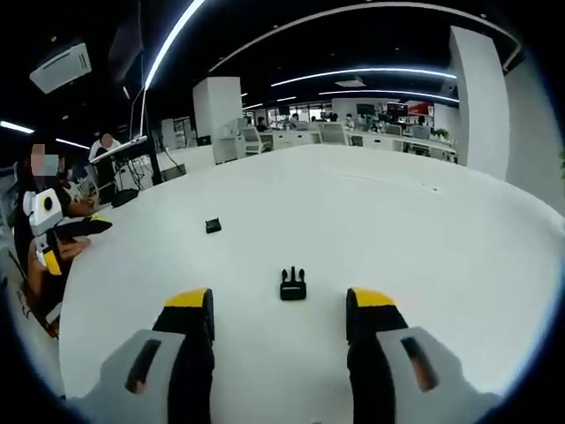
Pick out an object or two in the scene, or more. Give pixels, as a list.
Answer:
- large white table (458,256)

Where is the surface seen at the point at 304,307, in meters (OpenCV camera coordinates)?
(0.017, 0.069, 0.124)

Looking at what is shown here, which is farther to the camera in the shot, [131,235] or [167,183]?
[167,183]

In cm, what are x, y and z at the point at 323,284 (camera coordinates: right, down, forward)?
(3.4, 5.8, 14.2)

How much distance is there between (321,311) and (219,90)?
5.534m

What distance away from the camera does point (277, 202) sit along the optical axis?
303 mm

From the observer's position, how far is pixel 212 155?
1998mm

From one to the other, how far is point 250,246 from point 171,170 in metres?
1.944

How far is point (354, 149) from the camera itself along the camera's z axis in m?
0.821

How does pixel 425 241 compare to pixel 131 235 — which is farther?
pixel 131 235

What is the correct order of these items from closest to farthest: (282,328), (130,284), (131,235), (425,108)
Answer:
(282,328), (130,284), (131,235), (425,108)

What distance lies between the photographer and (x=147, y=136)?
0.595 metres

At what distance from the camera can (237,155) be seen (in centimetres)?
439.6

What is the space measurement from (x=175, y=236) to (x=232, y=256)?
4.21 inches

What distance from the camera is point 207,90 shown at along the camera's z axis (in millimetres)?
3934

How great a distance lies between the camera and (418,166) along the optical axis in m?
0.500

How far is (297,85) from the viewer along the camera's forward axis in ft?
15.639

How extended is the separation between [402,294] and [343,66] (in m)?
5.245
